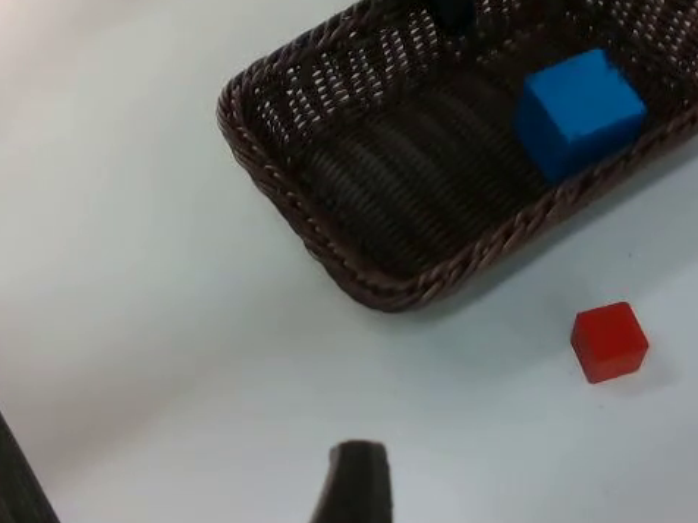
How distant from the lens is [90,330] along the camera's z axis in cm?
52.1

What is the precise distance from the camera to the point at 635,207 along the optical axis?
1.780ft

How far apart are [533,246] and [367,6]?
0.579 feet

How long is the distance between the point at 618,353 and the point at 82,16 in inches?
17.81

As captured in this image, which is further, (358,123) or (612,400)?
(358,123)

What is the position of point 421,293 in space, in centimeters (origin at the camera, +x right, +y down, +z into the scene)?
(3.6, 1.6, 44.7)

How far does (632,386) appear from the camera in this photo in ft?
1.58

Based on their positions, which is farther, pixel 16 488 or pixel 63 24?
pixel 16 488

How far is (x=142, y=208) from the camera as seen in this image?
22.25 inches

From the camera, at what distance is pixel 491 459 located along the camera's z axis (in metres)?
0.47

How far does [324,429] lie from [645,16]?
32.8 cm

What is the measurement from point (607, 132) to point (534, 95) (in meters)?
0.05

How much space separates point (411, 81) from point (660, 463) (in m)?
0.28

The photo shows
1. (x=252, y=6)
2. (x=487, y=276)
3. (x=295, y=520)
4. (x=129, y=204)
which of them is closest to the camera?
(x=295, y=520)

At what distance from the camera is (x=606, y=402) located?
1.571 feet

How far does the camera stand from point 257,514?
457 mm

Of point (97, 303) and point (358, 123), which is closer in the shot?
point (97, 303)

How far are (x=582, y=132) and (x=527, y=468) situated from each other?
0.18 meters

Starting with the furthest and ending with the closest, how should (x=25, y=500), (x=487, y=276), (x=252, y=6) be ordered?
1. (x=25, y=500)
2. (x=252, y=6)
3. (x=487, y=276)

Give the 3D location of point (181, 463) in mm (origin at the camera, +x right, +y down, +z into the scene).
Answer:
(-90, 108, 474)

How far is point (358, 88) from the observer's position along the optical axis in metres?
0.57

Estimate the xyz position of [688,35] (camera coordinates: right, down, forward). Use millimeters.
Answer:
(204, -137, 554)

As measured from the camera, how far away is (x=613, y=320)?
0.47 meters
